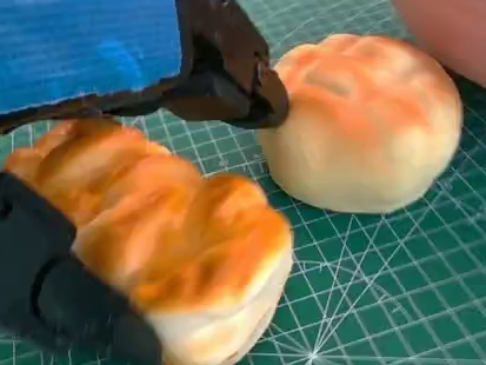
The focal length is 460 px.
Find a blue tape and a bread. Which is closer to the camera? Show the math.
Blue tape: pixel (82, 7), depth ≈ 6.8 cm
Bread: pixel (365, 141), depth ≈ 15.7 cm
Comparison: 6.8 < 15.7
Answer: blue tape
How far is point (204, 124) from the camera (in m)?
0.228
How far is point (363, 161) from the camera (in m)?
0.159
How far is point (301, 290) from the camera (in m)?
0.162
